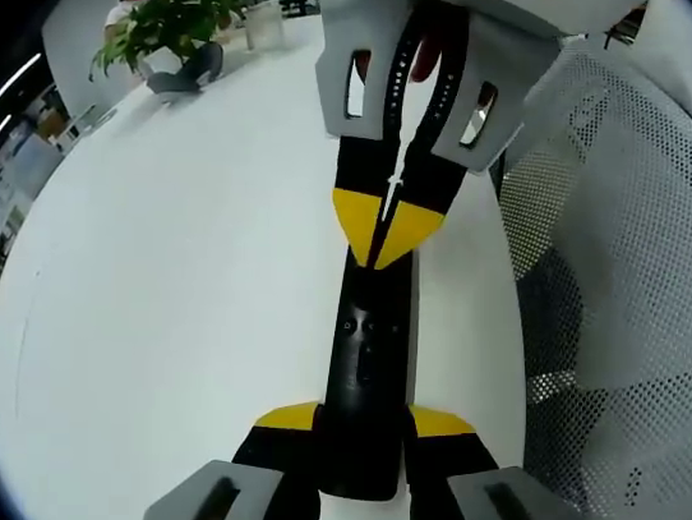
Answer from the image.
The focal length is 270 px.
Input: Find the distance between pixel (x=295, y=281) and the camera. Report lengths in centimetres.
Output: 16.3 centimetres
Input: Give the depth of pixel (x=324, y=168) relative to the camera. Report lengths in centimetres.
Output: 21.6 centimetres
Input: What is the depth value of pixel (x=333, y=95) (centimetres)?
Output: 8.8 centimetres
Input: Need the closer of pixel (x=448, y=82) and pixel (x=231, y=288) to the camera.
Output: pixel (x=448, y=82)
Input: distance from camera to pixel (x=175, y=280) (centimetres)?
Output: 17.1 centimetres
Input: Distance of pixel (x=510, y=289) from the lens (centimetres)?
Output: 14.8 centimetres
